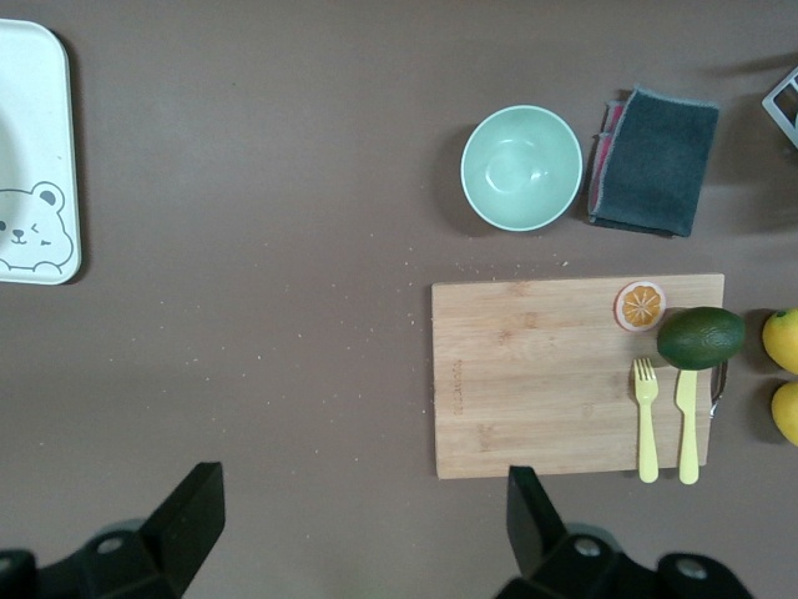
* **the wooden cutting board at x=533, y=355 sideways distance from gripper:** right 0.164 m
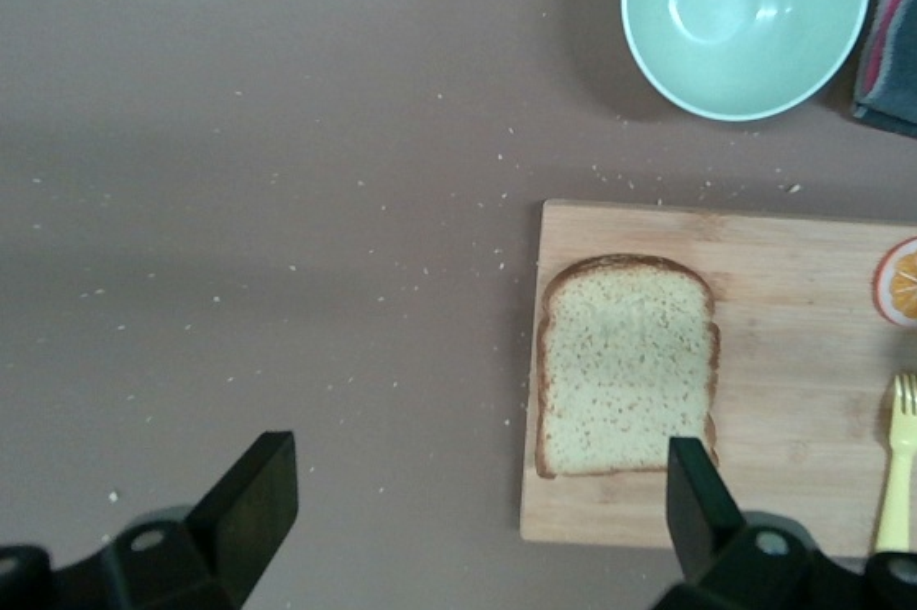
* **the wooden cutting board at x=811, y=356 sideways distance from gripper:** right 0.190 m
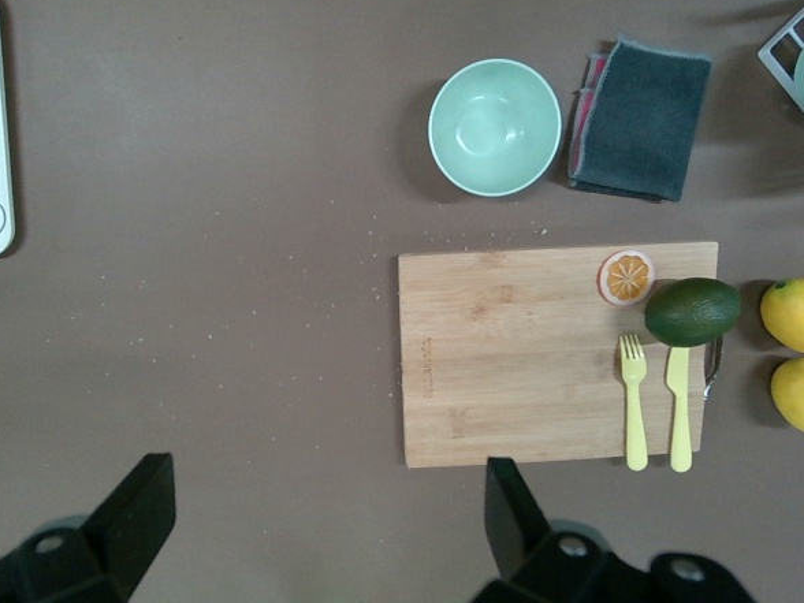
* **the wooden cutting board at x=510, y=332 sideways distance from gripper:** right 0.162 m
